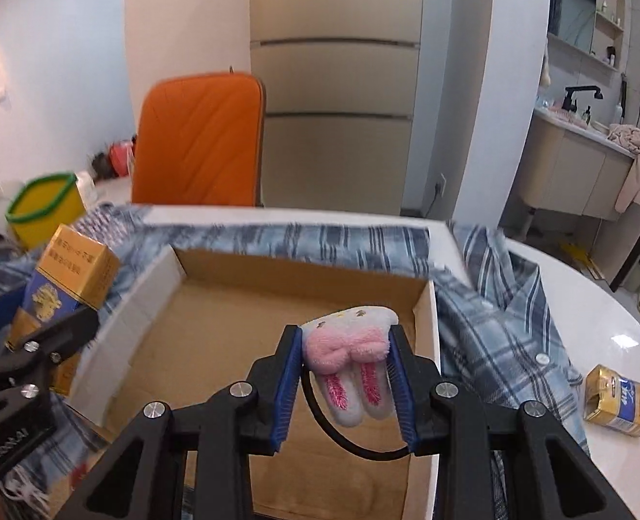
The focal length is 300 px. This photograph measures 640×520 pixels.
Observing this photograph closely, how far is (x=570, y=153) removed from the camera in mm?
841

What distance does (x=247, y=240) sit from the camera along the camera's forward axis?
1.102ft

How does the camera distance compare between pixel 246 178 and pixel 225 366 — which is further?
pixel 246 178

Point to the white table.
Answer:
(602, 317)

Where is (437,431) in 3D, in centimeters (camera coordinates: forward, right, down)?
(6.1, 2.8, 4.3)

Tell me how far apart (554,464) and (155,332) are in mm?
281

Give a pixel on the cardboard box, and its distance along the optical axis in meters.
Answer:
(423, 317), 0.215 meters

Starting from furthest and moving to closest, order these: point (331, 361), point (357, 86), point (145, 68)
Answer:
point (145, 68) → point (357, 86) → point (331, 361)

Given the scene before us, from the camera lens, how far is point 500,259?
28.0 cm

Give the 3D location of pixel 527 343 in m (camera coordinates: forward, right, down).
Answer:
(0.192, 0.167, 0.070)

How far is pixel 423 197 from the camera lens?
61.59 inches

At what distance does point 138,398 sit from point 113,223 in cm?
27.4

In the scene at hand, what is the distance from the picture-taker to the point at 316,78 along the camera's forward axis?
0.79 meters

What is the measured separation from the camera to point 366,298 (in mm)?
245

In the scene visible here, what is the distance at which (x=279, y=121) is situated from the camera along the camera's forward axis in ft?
2.91

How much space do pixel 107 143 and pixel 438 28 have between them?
121.05 inches

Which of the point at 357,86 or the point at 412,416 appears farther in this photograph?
the point at 357,86

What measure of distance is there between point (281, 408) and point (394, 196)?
103.0 centimetres

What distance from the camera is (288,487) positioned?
145 millimetres
